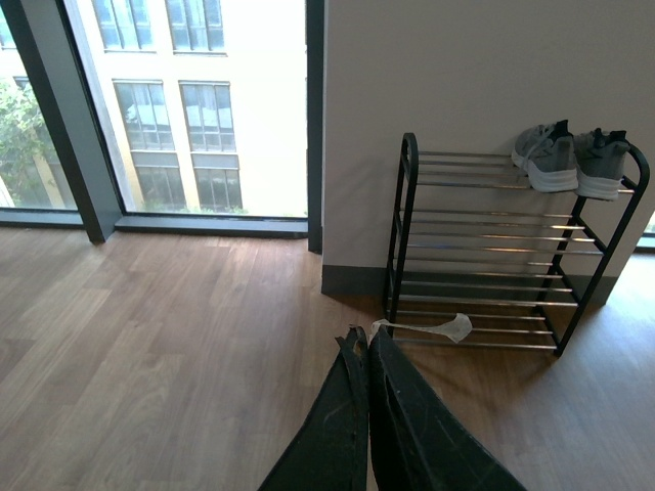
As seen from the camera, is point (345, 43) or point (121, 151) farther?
point (121, 151)

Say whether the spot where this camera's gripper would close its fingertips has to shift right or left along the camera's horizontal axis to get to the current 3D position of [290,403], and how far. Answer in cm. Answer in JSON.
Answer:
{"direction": "left", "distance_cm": 9.3}

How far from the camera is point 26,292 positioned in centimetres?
124.0

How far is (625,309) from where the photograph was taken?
1230mm

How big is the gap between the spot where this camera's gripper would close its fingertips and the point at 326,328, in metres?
1.045

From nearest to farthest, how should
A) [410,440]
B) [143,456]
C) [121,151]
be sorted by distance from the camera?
[410,440] → [143,456] → [121,151]

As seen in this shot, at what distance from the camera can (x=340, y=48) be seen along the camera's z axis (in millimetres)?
842

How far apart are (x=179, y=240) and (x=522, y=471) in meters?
1.274

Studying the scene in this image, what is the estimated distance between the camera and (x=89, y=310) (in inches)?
46.17

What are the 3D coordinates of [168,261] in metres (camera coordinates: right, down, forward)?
(-0.547, 0.034, 1.404)

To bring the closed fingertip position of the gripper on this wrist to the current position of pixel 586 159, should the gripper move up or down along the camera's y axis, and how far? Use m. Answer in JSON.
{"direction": "up", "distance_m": 0.192}

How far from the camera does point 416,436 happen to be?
6.5 cm

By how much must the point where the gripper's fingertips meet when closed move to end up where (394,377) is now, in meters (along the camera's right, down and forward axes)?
(0.004, 0.003, -0.023)

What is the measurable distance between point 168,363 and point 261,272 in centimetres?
44.4

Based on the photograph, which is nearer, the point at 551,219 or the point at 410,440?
the point at 410,440

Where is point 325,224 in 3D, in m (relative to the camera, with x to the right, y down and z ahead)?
(-0.004, -0.072, 1.091)

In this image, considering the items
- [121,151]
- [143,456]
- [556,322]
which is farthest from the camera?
[121,151]

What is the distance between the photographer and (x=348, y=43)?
2.738 ft

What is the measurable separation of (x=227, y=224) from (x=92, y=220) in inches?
19.12

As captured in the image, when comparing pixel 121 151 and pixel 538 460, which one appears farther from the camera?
pixel 121 151

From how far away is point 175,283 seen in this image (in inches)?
50.95

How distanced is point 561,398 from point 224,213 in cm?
130.6

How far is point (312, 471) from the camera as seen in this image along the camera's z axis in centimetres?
5.8

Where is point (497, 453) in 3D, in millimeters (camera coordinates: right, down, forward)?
(349, 414, 828)

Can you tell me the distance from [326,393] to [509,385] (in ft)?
3.406

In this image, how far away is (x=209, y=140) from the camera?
4.943ft
